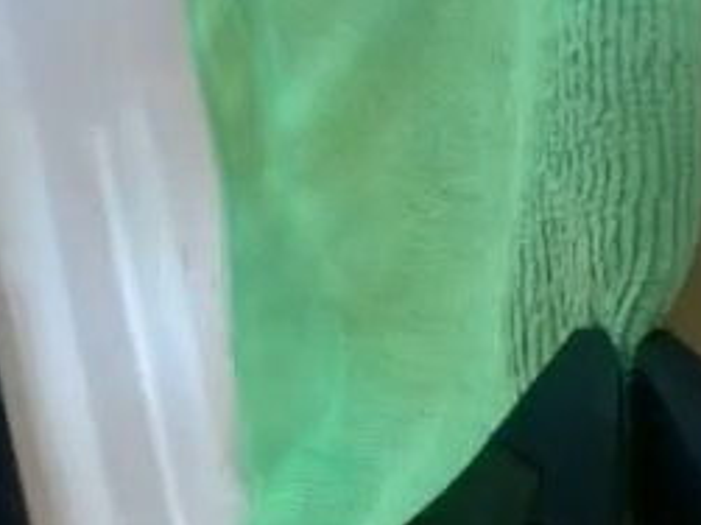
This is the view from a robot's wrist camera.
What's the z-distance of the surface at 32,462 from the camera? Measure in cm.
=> 42.9 centimeters
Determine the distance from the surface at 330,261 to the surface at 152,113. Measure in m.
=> 0.099 meters
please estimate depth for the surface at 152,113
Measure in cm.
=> 28.9 centimeters
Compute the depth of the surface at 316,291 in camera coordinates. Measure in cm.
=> 22.7 centimeters
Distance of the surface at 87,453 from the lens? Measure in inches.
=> 14.7 inches
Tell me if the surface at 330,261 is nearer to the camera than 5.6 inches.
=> no
